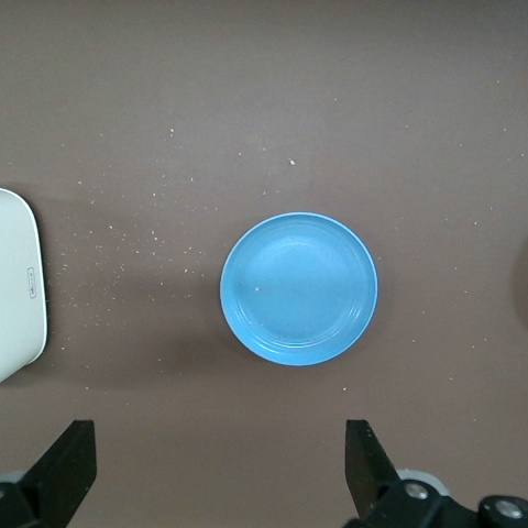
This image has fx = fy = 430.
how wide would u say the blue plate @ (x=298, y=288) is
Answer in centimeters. About 19.9 centimeters, judging by the image.
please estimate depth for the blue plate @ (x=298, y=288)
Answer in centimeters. Roughly 55.6 centimeters.
